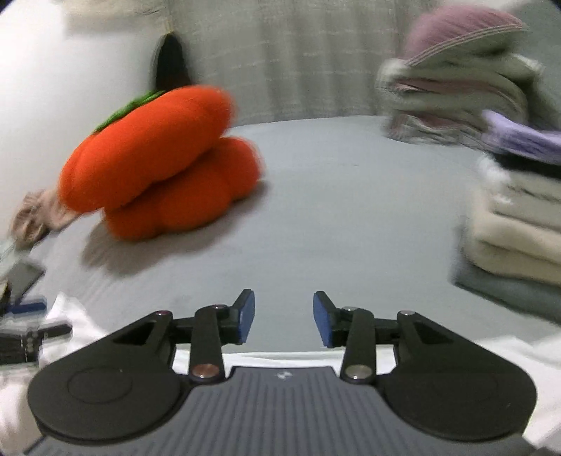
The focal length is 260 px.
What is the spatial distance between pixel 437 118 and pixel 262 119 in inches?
70.25

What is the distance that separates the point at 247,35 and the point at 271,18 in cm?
26.6

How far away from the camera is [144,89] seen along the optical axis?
1925 mm

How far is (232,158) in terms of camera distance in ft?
1.555

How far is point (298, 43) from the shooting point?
1730 millimetres

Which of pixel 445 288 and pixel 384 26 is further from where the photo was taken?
pixel 384 26

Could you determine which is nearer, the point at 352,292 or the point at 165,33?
the point at 352,292

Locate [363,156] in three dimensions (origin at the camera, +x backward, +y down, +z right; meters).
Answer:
(-0.634, -0.200, 0.208)

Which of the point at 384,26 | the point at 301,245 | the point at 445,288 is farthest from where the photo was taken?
the point at 384,26

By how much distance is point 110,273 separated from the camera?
36.4 centimetres

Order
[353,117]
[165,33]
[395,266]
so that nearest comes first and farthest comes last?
[395,266]
[353,117]
[165,33]

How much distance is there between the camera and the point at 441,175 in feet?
1.557

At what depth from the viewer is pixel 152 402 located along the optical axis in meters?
0.042

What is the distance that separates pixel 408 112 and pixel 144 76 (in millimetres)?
2349

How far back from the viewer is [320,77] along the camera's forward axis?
73.03 inches

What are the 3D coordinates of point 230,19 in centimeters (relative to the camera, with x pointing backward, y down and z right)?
(-171.8, -190.7, -47.0)

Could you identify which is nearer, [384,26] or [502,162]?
[502,162]

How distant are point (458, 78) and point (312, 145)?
0.520 metres

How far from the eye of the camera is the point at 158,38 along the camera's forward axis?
1874mm

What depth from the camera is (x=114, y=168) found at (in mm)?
313

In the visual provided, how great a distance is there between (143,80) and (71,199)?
225.4cm

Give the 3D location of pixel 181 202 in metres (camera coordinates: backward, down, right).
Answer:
(-0.414, -0.053, -0.170)

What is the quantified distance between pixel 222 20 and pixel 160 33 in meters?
0.735
